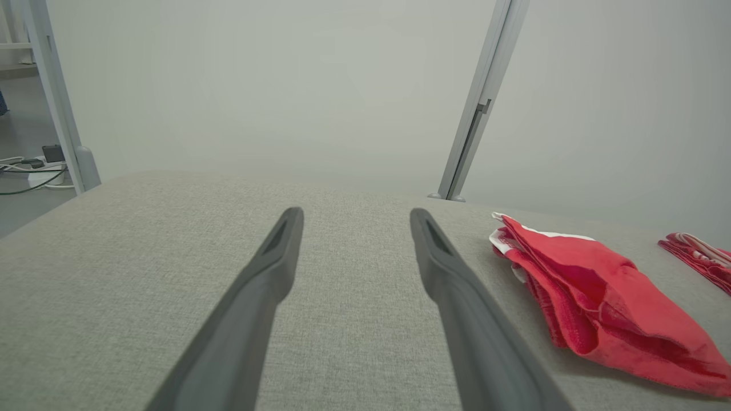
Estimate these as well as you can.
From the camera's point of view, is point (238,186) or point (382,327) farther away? Point (238,186).
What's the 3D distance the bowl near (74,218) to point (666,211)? No bowl in view.
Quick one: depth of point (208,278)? 24.7 cm.
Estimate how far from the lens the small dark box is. 111.0 cm.
